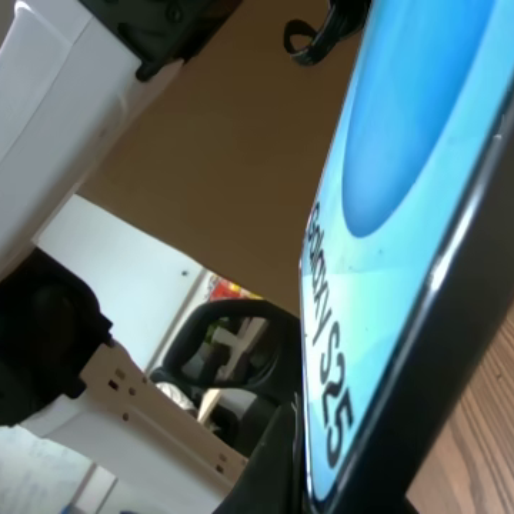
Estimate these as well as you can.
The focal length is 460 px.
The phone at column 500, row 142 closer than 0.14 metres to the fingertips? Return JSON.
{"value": true}

